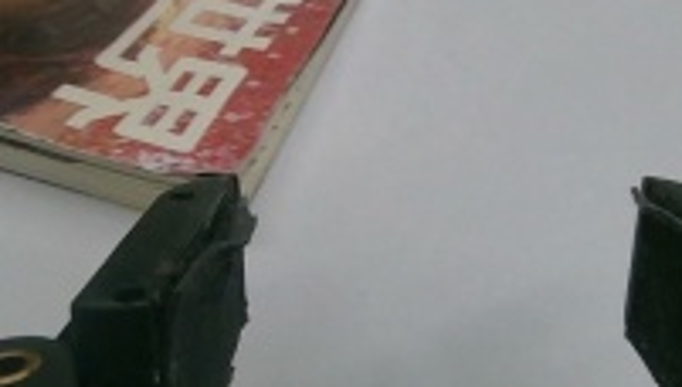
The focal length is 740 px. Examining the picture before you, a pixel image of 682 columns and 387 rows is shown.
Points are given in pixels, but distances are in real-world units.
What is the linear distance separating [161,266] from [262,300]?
94 mm

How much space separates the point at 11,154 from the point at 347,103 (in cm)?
8.9

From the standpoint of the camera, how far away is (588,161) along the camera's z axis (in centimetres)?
20.3

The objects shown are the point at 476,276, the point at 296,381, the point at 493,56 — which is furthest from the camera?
the point at 493,56

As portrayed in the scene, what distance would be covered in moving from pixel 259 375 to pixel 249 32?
10.4cm

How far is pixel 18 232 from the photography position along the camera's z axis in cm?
17.4

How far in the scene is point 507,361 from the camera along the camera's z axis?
161 mm

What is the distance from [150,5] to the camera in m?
0.221

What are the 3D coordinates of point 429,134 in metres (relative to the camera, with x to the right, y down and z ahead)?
(0.025, -0.017, 0.205)

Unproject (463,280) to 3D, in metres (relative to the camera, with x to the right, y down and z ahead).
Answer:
(0.029, 0.021, 0.174)

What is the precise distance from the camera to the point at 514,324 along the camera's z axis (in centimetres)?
16.7

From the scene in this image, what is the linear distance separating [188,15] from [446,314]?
0.117 m

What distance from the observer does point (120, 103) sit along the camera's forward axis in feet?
0.612

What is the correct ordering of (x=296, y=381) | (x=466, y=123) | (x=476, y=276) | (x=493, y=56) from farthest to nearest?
1. (x=493, y=56)
2. (x=466, y=123)
3. (x=476, y=276)
4. (x=296, y=381)

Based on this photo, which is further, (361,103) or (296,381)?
(361,103)

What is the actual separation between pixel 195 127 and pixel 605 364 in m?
0.111

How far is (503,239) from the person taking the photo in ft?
0.601

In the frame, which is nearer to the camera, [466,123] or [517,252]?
[517,252]

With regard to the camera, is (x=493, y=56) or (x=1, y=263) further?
(x=493, y=56)

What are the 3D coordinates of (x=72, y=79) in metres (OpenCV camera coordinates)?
(-0.069, -0.029, 0.192)

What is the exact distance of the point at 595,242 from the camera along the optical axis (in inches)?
7.25

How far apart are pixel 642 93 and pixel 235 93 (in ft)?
0.410

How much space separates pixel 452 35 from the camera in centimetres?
23.6
